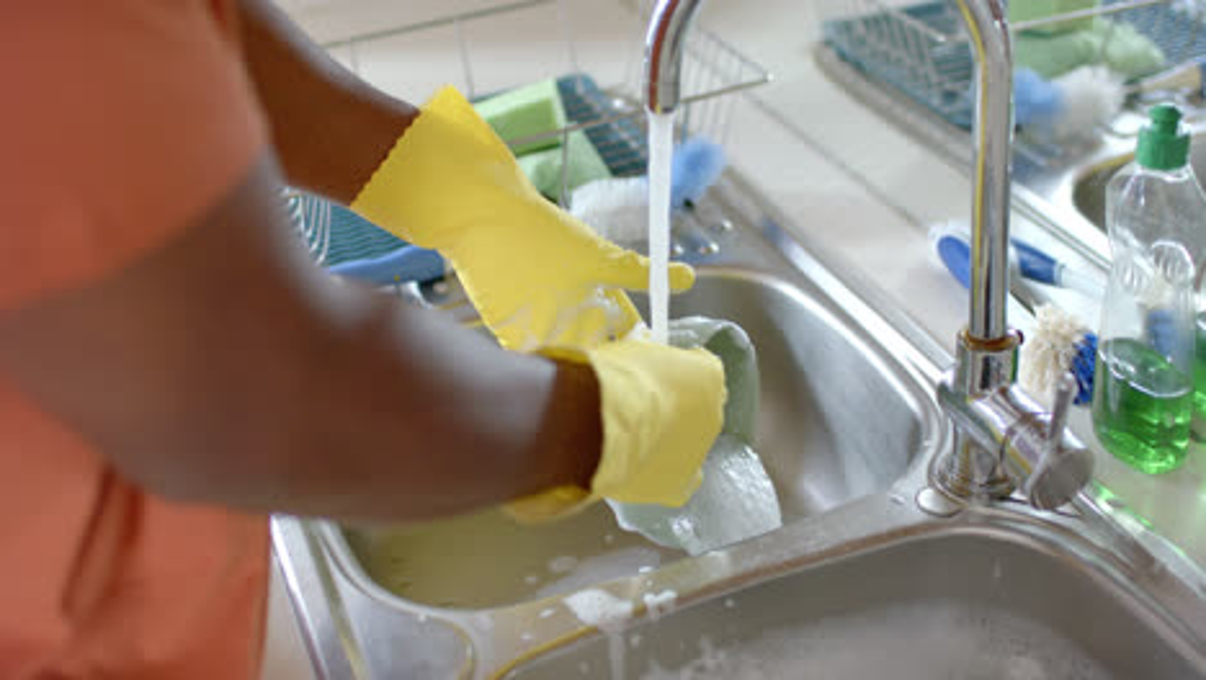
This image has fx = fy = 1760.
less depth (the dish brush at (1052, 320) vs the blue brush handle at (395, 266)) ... The dish brush.
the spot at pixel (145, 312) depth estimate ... 0.84 metres.
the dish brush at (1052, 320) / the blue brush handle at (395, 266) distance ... 0.57 metres.
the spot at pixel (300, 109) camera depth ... 1.20 metres.
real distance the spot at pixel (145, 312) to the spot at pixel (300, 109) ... 0.39 metres.
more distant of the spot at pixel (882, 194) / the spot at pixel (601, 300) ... The spot at pixel (882, 194).
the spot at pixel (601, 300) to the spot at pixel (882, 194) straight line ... 0.44 metres.
